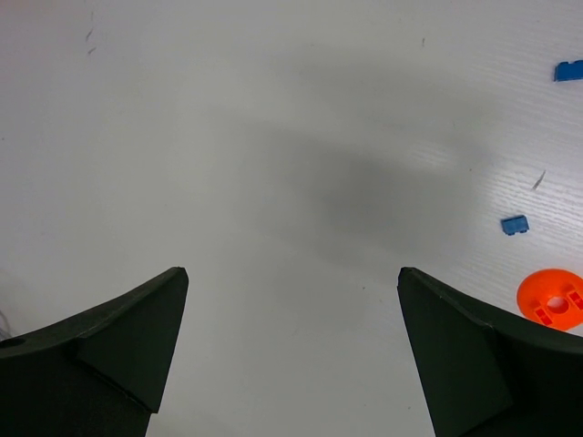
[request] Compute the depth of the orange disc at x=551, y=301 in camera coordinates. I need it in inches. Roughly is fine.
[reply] 10 in.
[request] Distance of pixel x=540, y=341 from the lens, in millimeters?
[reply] 72 mm.
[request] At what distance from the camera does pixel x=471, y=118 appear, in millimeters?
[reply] 265 mm.
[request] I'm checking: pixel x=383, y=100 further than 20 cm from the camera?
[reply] Yes.
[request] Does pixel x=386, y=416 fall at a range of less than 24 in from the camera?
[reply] Yes.
